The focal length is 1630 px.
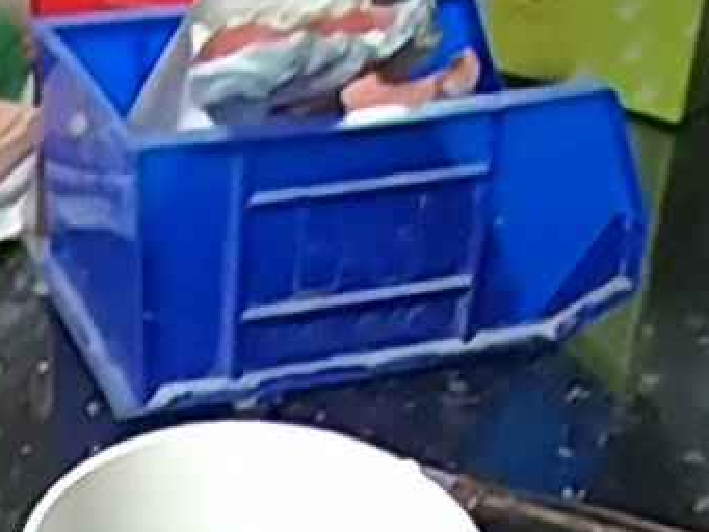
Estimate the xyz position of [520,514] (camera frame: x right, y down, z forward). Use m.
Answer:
(0.044, 0.066, 0.433)

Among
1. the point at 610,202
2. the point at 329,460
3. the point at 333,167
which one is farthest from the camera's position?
the point at 610,202

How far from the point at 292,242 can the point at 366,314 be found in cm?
3.8

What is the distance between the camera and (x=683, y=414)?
1.630 ft

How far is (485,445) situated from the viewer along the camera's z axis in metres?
0.481

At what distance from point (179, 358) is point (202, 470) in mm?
120

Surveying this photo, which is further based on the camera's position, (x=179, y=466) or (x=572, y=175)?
(x=572, y=175)

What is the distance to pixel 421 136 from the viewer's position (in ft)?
1.537

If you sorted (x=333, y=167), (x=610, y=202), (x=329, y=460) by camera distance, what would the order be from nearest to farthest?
(x=329, y=460) → (x=333, y=167) → (x=610, y=202)

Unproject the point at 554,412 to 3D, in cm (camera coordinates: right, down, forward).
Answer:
(6.0, 4.4, 49.3)

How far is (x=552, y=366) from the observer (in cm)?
51.7

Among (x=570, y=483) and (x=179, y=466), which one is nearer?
(x=179, y=466)

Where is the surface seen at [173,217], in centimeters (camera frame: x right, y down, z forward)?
(-4.9, -1.3, 44.4)

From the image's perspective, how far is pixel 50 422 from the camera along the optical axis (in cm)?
46.8

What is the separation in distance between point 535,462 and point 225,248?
10.9cm

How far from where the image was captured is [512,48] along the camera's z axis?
76.0 centimetres

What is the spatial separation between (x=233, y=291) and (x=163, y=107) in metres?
0.066

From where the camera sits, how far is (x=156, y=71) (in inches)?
19.70

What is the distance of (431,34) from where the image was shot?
0.499 metres

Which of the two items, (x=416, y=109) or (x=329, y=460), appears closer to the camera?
(x=329, y=460)

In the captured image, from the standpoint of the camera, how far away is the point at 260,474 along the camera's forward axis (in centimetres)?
35.7

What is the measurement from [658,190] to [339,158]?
29.2 cm

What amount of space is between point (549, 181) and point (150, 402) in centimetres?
13.6
